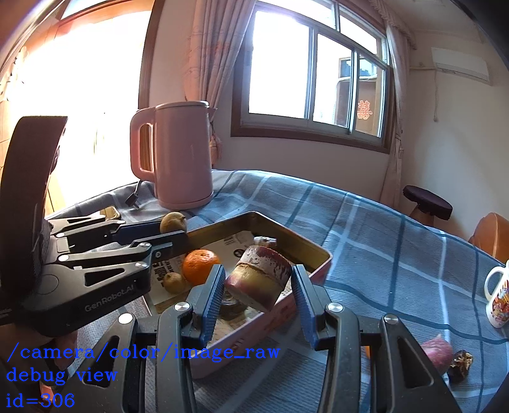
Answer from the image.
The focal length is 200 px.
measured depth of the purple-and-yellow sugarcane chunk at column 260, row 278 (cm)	10.3
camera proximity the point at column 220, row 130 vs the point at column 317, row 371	point at column 317, row 371
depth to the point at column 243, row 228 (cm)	31.1
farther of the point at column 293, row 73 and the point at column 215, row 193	point at column 293, row 73
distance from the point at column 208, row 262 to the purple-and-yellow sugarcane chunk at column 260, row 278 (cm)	12.1
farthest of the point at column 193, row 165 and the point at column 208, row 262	point at column 193, row 165
